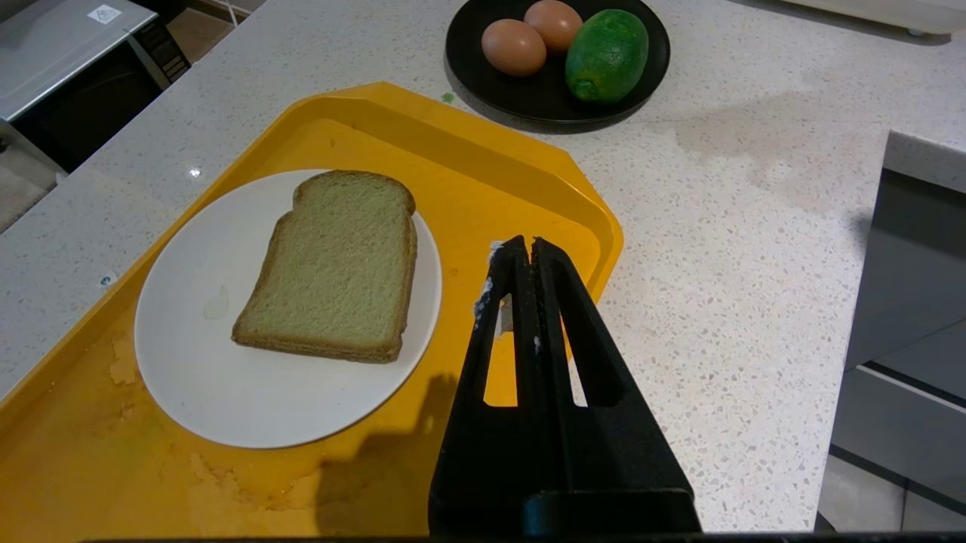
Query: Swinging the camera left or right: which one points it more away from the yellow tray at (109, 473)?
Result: Right.
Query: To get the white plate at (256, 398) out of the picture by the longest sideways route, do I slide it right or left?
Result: Right.
